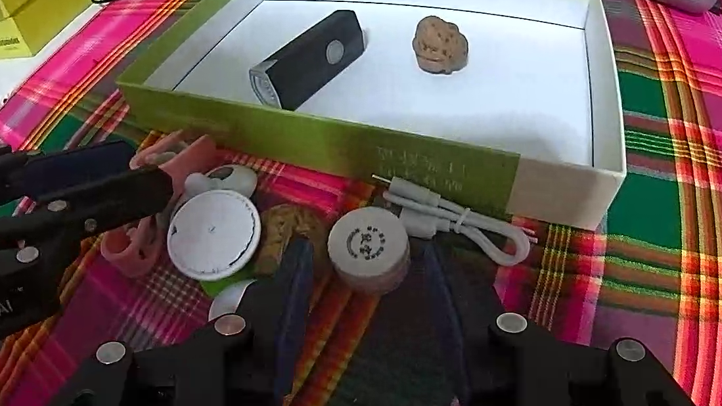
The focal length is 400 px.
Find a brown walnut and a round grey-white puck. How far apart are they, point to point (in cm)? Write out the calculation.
Brown walnut: pixel (439, 43), depth ≈ 19.1 cm
Round grey-white puck: pixel (369, 246), depth ≈ 13.0 cm
Difference across the image ≈ 9.0 cm
Depth difference = 19.1 - 13.0 = 6.1 cm
Distance = sqrt(difference across the image^2 + depth difference^2) = sqrt(9.0^2 + 6.1^2) = 10.9 cm
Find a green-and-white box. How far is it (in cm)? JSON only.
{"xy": [316, 132], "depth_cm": 15.2}
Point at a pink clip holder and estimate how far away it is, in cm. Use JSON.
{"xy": [133, 248], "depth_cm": 14.2}
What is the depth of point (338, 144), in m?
0.153
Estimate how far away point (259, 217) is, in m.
0.129
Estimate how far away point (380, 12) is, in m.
0.260
